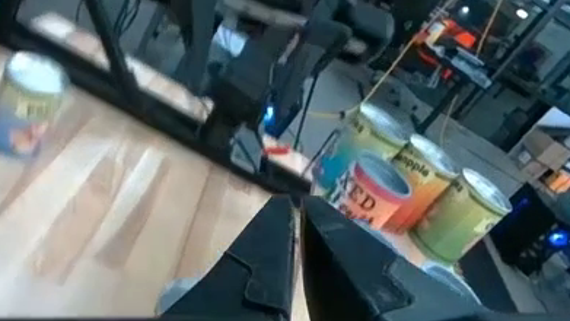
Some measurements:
1. Taking the spot at (347, 267) as the reference, how far behind it is the spot at (480, 222) in depth? Tell me briefly.
The range offset of the spot at (480, 222) beyond the spot at (347, 267) is 0.464 metres.
2. what depth is the spot at (156, 111) at
Tell me briefly.
The depth of the spot at (156, 111) is 0.728 metres.
3. Can you measure the spot at (156, 111) to the spot at (347, 267)? Tell me briefly.
As the crow flies, the spot at (156, 111) to the spot at (347, 267) is 0.694 metres.
4. Guess how far the spot at (104, 105) is from the lens. Tell me briefly.
The spot at (104, 105) sits 0.704 metres from the camera.
5. How much farther into the scene does the spot at (429, 60) lie than the spot at (188, 151)? Tell me briefly.
In this image, the spot at (429, 60) is behind the spot at (188, 151) by roughly 3.639 metres.
6. Not the pixel distance, the real one: how far is the spot at (188, 151) from the spot at (480, 222)? Tell me briefly.
The spot at (188, 151) and the spot at (480, 222) are 0.425 metres apart.
